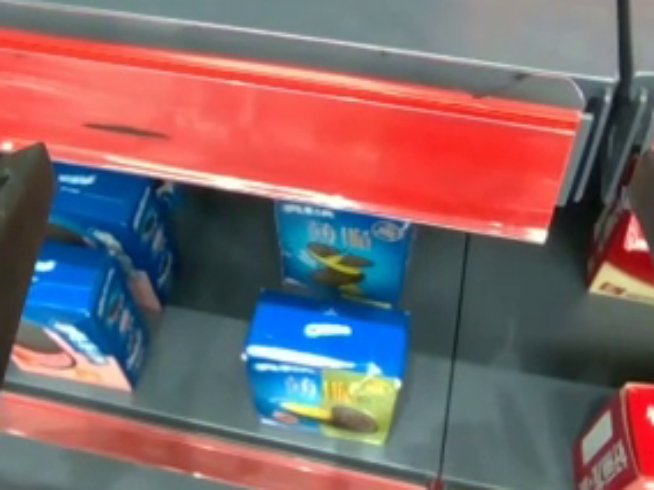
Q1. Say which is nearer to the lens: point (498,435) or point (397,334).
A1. Point (397,334).

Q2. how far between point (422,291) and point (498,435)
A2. ~0.129 metres.

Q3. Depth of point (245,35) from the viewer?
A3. ~0.207 metres.

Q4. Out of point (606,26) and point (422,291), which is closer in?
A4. Point (606,26).

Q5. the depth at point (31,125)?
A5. ~0.233 metres.

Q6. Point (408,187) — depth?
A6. ~0.219 metres.

